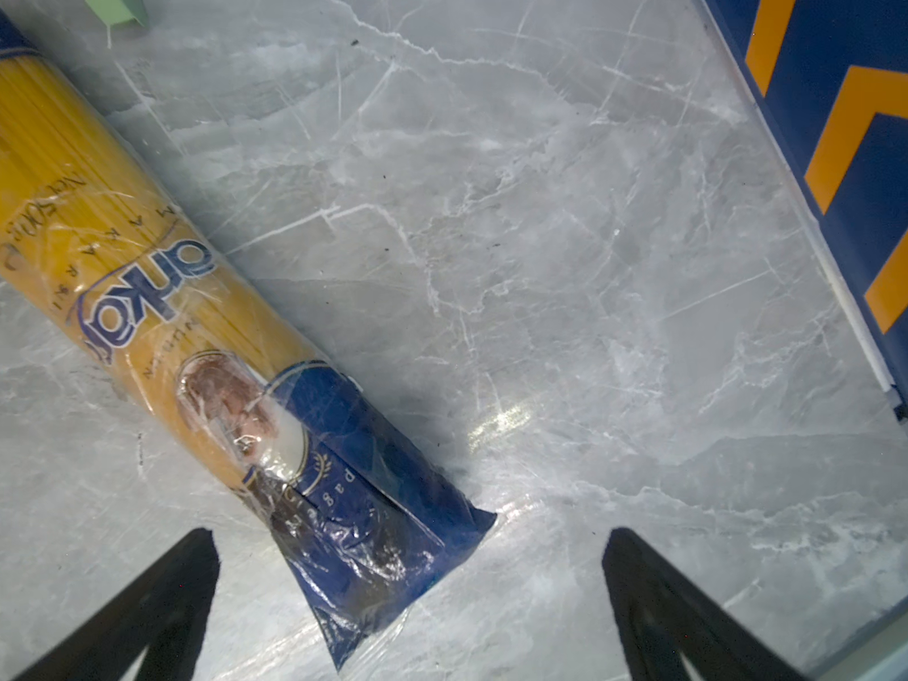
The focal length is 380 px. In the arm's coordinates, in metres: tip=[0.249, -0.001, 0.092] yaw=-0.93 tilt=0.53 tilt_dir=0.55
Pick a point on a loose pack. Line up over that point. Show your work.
Loose pack: pixel (120, 253)
Going straight down, the gripper lands at: (402, 481)
Gap right in the picture ≈ -0.104 m
Gap up in the picture ≈ 0.079 m
Picture right, in the arm's axes = (cos(yaw), sin(yaw)) = (cos(-0.93), sin(-0.93)) = (0.598, -0.802)
Picture up, in the arm's axes = (-sin(yaw), cos(yaw)) = (0.802, 0.598)
Move = gap right * picture right + gap up * picture up = -0.104 * (0.598, -0.802) + 0.079 * (0.802, 0.598) = (0.001, 0.131) m
New position = tip + move = (0.249, -0.001) + (0.001, 0.131) = (0.250, 0.130) m
Distance to move = sqrt(0.001^2 + 0.131^2) = 0.131 m
Lined up before the move (within 0.02 m)? 0.131 >= 0.02, so no
